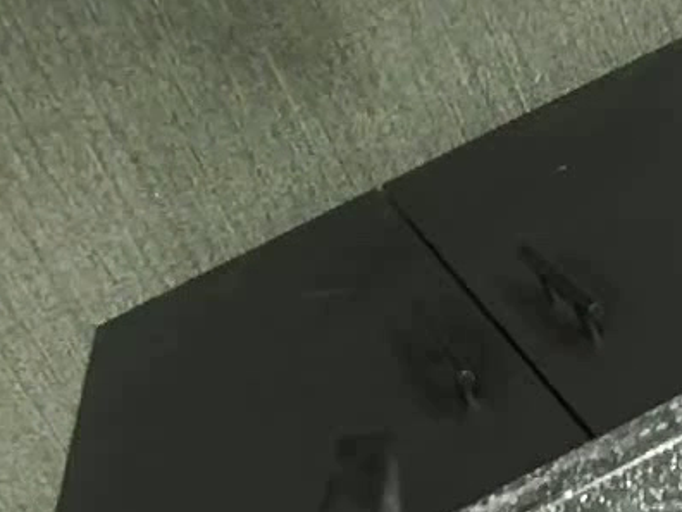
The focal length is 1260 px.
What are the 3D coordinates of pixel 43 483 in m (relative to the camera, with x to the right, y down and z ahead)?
(-0.316, 0.248, 1.411)

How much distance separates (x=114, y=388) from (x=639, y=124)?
19.68 inches

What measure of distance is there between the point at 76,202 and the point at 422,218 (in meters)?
0.409

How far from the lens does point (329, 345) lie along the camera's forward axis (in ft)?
3.042

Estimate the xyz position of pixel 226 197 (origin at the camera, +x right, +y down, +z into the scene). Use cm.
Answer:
(-11.7, -6.0, 137.0)

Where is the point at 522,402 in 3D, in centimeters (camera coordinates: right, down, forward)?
(9.9, 8.0, 68.2)

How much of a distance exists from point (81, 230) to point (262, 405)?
0.543 m

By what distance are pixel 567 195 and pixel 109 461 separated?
1.317ft

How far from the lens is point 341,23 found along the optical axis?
53.07 inches

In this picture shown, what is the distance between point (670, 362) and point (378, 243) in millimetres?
504

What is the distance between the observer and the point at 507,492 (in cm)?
57.8

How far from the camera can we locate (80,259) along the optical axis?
136.7 centimetres

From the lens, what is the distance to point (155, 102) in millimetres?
1344

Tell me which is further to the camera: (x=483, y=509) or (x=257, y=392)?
(x=257, y=392)

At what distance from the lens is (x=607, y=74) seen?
1378mm

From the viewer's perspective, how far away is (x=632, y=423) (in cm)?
56.1

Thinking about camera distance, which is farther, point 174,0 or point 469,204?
point 174,0

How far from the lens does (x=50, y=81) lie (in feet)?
4.366

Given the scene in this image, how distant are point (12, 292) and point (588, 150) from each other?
0.629 meters

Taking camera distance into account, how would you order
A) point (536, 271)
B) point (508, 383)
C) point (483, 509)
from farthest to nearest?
point (536, 271), point (508, 383), point (483, 509)

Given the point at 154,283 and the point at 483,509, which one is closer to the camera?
the point at 483,509

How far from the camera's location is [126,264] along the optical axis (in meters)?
1.373

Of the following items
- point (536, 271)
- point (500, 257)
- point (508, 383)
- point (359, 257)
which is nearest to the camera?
point (508, 383)
